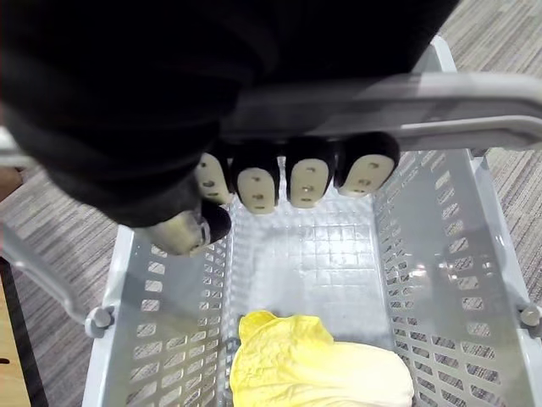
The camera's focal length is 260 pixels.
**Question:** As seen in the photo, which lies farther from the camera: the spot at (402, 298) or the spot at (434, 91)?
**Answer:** the spot at (402, 298)

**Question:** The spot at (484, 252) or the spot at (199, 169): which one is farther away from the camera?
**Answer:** the spot at (484, 252)

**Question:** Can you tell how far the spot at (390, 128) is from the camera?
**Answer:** approx. 3 inches

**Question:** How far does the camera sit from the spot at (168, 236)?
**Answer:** approx. 3 inches

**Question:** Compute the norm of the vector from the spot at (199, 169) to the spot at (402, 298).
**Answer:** approx. 11 inches

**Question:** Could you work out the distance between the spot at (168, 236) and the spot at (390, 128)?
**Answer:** approx. 3 inches

